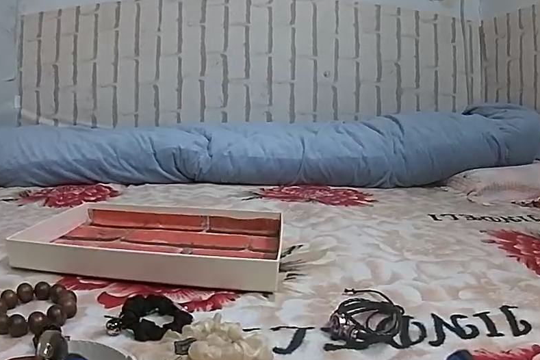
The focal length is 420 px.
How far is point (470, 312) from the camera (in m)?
0.37
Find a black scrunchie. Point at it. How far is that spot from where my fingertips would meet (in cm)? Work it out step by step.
Where the fingertips would meet: pixel (269, 346), depth ≈ 12.9 cm
Black scrunchie: pixel (129, 319), depth ≈ 33.1 cm
Ahead = object depth − fingertip depth = 33.1 − 12.9 = 20.2 cm
Right of the fingertips ≈ -11.4 cm
Down from the fingertips ≈ 3.8 cm
Total distance = √(ahead² + right² + down²) = √(20.2² + (-11.4)² + 3.8²) = 23.5 cm
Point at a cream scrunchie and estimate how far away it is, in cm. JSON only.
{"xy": [216, 348], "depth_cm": 25.4}
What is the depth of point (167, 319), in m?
0.36
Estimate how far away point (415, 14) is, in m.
1.41
